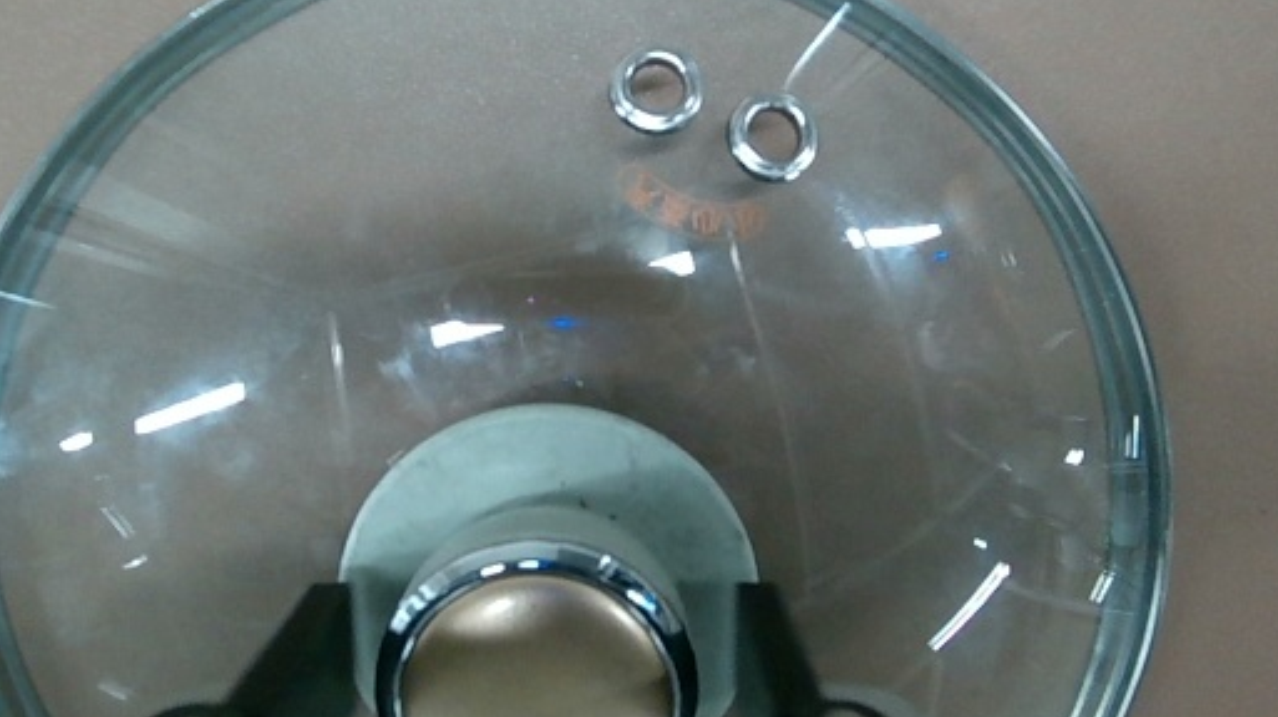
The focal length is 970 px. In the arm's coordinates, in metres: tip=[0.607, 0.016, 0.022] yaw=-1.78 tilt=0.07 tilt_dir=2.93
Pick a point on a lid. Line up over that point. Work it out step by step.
Lid: at (636, 170)
Going straight down, the gripper lands at: (542, 627)
Error right in the image ≈ 0.018 m
Error up in the image ≈ 0.075 m
Image right, in the arm's axes = (cos(yaw), sin(yaw)) = (cos(-1.78), sin(-1.78)) = (-0.208, -0.978)
Image up, in the arm's axes = (-sin(yaw), cos(yaw)) = (0.978, -0.208)
Move = error right * image right + error up * image up = 0.018 * (-0.208, -0.978) + 0.075 * (0.978, -0.208) = (0.070, -0.033) m
Target = tip + move = (0.607, 0.016) + (0.070, -0.033) = (0.677, -0.017) m
Length of the move = sqrt(0.070^2 + (-0.033)^2) = 0.077 m
Lined up to begin with (within 0.02 m)? 0.077 >= 0.02, so no
